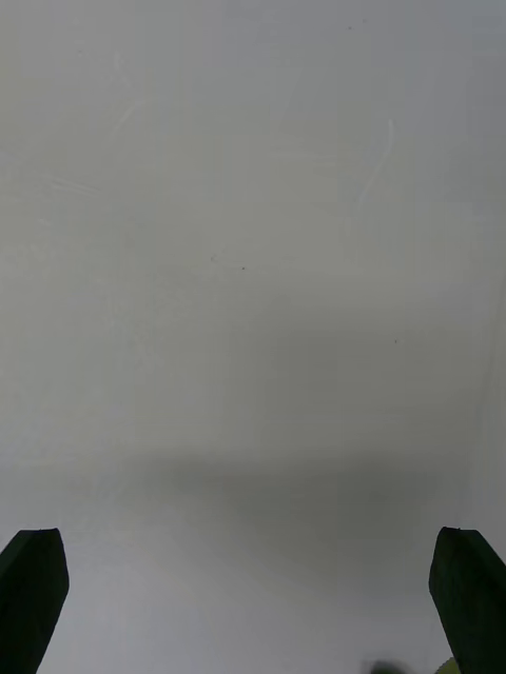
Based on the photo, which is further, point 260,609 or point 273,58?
point 260,609

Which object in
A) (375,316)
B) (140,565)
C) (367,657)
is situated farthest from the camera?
(367,657)

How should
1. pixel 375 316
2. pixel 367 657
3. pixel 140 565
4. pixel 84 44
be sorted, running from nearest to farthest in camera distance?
pixel 84 44 < pixel 375 316 < pixel 140 565 < pixel 367 657

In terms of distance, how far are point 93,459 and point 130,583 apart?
8.0cm

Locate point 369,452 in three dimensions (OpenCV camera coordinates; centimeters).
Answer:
(5.7, 5.5, 19.8)

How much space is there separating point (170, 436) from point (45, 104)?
136 millimetres

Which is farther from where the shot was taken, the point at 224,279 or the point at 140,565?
the point at 140,565

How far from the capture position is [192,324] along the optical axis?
6.59 inches

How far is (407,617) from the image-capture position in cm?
24.4

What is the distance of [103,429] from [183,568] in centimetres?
9.2

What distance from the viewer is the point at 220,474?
0.640 ft

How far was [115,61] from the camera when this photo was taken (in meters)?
0.133

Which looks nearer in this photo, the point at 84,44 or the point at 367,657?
the point at 84,44

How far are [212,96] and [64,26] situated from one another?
1.94 inches

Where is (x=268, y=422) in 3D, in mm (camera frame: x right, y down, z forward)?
(8, 39, 187)

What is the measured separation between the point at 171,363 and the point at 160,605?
14.5 cm

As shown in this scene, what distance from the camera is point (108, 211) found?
0.490 feet

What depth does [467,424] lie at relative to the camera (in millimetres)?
197

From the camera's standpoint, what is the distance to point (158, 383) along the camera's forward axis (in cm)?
17.6

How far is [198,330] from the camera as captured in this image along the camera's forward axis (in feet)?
0.553

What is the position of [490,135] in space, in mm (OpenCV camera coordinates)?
(88, -75, 150)

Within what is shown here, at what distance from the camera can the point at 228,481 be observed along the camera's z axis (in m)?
0.197

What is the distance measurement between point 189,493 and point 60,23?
0.189 metres
